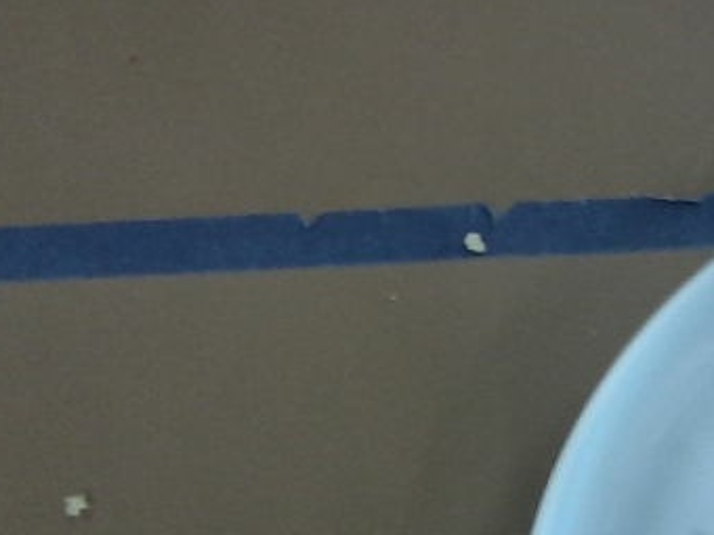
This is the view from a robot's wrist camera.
The camera is separated from the spot at (x=691, y=319) by 147 mm.
The range from the camera to the spot at (x=473, y=51) is 174 mm.
From the spot at (x=691, y=319) to the spot at (x=418, y=334) it is 45 mm.
Between the spot at (x=473, y=51) and the spot at (x=681, y=523), the distance is 88 mm.
The depth of the spot at (x=51, y=1) is 181 mm.
